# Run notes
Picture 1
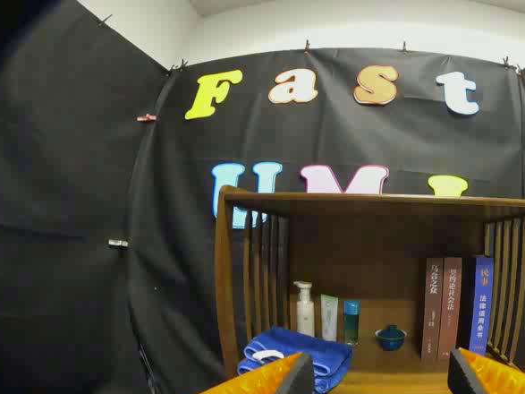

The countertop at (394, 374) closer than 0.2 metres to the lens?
no
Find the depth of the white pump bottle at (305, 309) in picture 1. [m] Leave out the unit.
0.647
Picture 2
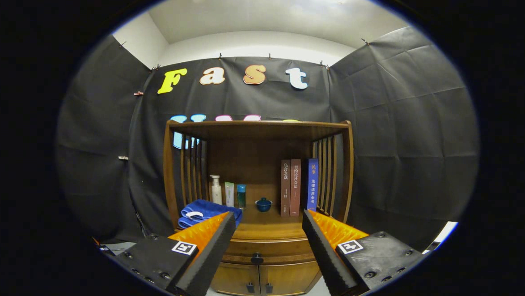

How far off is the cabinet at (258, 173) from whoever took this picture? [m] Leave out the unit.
0.702
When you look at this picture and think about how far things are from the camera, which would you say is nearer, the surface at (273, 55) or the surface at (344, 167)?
surface at (344, 167)
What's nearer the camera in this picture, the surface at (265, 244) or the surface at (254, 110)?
surface at (265, 244)
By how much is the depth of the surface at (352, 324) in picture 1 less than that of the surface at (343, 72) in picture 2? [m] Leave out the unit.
0.462
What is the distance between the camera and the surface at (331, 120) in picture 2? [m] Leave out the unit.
1.164
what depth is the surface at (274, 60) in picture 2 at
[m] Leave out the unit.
1.285
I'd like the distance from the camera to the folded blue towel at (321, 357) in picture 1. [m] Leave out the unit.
0.459
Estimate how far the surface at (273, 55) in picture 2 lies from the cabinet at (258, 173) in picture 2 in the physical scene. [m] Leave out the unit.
1.486
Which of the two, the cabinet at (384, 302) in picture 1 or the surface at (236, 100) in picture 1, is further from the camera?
surface at (236, 100) in picture 1
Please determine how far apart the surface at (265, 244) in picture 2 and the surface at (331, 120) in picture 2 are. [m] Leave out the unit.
1.176
